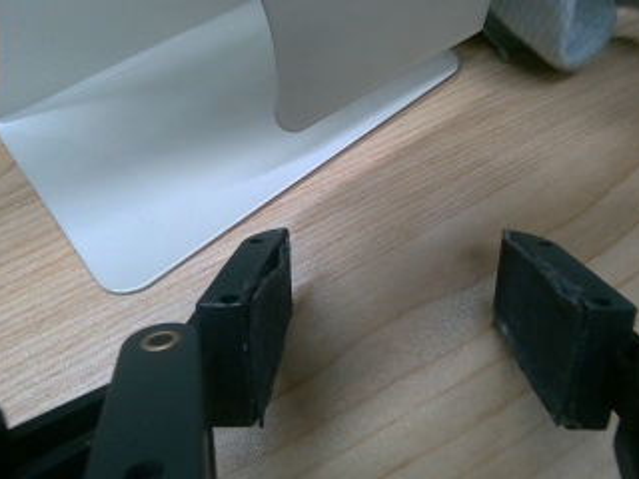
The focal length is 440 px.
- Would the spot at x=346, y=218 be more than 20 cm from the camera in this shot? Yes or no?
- no
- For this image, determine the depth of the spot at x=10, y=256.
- About 12 cm from the camera.
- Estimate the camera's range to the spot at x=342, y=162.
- Its depth is about 13 cm.
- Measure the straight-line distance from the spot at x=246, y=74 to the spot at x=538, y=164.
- About 10 cm.
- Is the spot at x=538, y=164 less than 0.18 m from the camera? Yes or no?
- yes
